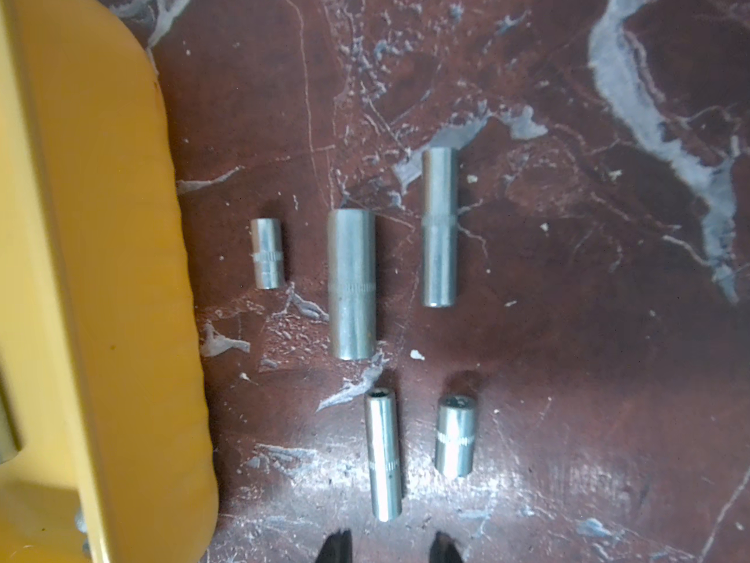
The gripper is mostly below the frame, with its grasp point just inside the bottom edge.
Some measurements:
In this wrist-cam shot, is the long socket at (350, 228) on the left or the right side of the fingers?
The long socket at (350, 228) is positioned to the gripper's left.
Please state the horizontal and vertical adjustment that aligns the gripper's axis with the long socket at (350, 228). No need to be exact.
The sideways and vertical offset from the gripper's axis to the long socket at (350, 228) is 1 cm left and 6 cm up.
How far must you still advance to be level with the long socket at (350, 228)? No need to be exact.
Projected onto the approach axis, the distance from the fingertips to the long socket at (350, 228) comes to 7 cm.
